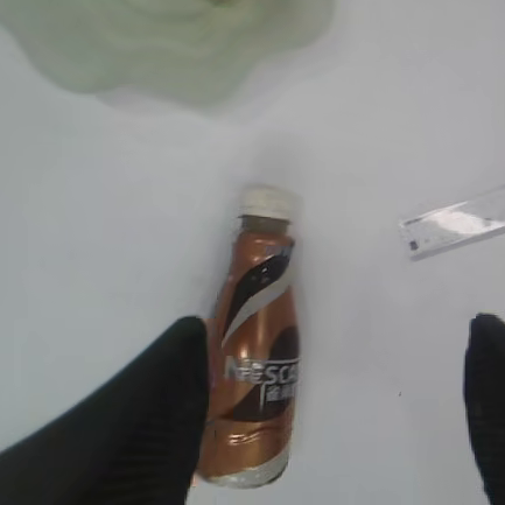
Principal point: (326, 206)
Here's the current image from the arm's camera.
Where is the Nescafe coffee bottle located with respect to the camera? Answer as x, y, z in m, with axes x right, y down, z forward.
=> (-0.039, 0.080, 0.309)
